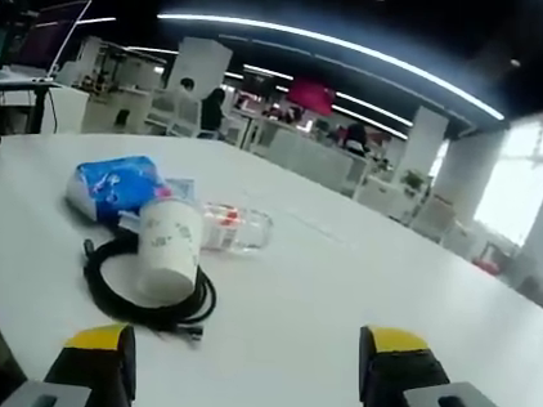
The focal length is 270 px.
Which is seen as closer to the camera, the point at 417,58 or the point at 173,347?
the point at 173,347

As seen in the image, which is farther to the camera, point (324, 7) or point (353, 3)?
point (324, 7)

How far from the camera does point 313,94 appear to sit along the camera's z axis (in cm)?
333.3

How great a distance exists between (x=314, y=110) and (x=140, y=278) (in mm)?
3438

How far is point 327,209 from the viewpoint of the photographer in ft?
2.680

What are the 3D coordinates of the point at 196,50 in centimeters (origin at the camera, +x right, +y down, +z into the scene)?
(-149.0, -318.8, 489.6)

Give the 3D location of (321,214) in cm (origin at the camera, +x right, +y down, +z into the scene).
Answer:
(13.6, 3.0, 74.1)

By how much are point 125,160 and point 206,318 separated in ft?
0.832

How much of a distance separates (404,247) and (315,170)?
0.753 m

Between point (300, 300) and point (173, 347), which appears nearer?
point (173, 347)

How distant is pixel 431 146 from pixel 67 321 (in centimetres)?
648.1

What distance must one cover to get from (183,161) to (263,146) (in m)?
2.000

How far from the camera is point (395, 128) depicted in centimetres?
540.3

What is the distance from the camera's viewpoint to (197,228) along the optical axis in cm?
26.5

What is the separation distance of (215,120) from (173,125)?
62.4cm

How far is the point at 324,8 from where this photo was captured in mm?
2955

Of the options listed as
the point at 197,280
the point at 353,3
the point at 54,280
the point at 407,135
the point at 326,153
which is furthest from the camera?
the point at 407,135

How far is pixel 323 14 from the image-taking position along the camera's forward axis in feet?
10.291

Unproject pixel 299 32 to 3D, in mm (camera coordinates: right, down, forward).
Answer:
(517, -2797, 3864)

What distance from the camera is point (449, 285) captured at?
59.7cm

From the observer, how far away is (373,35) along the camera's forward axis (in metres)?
3.167

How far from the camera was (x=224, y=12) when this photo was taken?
388.2 cm

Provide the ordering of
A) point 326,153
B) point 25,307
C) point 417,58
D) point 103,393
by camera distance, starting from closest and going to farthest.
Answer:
point 103,393 < point 25,307 < point 326,153 < point 417,58
